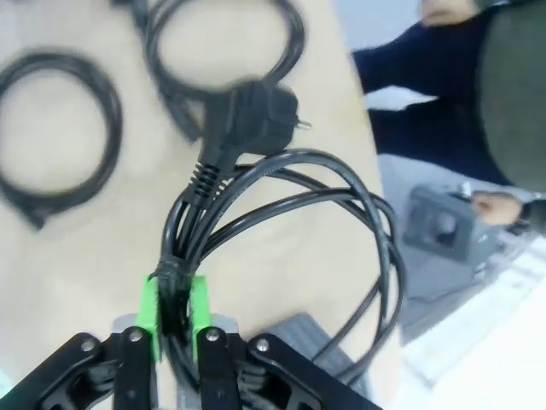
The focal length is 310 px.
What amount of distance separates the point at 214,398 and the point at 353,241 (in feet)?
0.860

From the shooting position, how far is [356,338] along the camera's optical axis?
0.335 meters

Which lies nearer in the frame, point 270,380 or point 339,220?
point 270,380

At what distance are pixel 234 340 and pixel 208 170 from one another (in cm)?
7.5

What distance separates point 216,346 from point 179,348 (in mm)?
45

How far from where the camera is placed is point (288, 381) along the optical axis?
0.285ft

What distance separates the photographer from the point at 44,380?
0.228ft

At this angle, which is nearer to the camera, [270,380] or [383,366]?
[270,380]

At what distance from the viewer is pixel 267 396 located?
9.8 cm

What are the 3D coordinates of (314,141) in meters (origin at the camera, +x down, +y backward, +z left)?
(-0.069, -0.285, -0.043)

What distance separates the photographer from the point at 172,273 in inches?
5.09

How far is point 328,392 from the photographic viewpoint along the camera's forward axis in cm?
8.2

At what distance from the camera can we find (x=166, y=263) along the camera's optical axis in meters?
0.131

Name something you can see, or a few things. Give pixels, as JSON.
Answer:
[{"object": "coiled black cable", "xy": [281, 206]}]

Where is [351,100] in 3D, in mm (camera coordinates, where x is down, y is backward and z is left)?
(-112, -285, -82)

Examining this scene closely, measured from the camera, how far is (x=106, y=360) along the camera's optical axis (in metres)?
0.088
